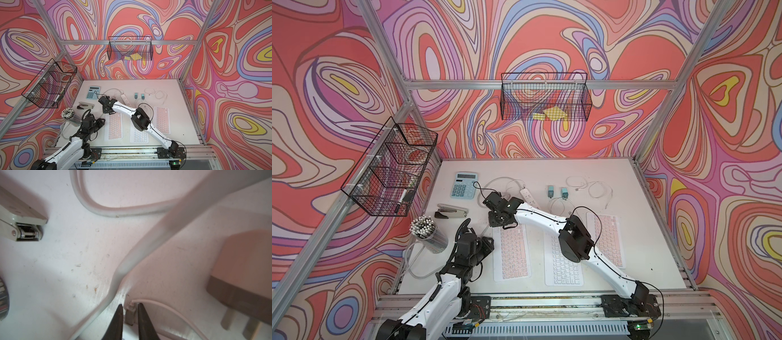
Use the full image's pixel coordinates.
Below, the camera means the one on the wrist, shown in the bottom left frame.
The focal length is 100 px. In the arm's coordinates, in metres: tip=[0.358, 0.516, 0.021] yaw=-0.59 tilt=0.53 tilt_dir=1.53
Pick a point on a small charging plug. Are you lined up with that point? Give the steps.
Small charging plug: at (130, 314)
Spot straight below the gripper: (132, 307)
Error right in the image: about -0.003 m
Error up in the image: about -0.008 m
Image right, in the arm's axes = (cos(yaw), sin(yaw)) = (cos(-0.59), sin(-0.59)) = (0.831, -0.556)
Image up, in the arm's axes = (-sin(yaw), cos(yaw)) = (0.556, 0.831)
Move = error right * image right + error up * image up = -0.003 * (0.831, -0.556) + (-0.008) * (0.556, 0.831) = (-0.007, -0.005) m
Target = tip + move = (0.358, 0.516) + (-0.007, -0.005) = (0.351, 0.511) m
Length of the move = sqrt((-0.007)^2 + (-0.005)^2) = 0.009 m
Lined up (within 0.02 m)? 0.009 < 0.02, so yes
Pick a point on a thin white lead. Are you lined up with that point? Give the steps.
Thin white lead: at (163, 304)
Spot straight below the gripper: (132, 307)
Error right in the image: about 0.030 m
Error up in the image: about 0.006 m
Image right, in the arm's axes = (cos(yaw), sin(yaw)) = (cos(-0.59), sin(-0.59)) = (0.831, -0.556)
Image up, in the arm's axes = (-sin(yaw), cos(yaw)) = (0.556, 0.831)
Move = error right * image right + error up * image up = 0.030 * (0.831, -0.556) + 0.006 * (0.556, 0.831) = (0.028, -0.012) m
Target = tip + move = (0.358, 0.516) + (0.028, -0.012) = (0.386, 0.504) m
Length of the move = sqrt(0.028^2 + (-0.012)^2) = 0.030 m
Lined up (within 0.02 m)? 0.030 >= 0.02, so no
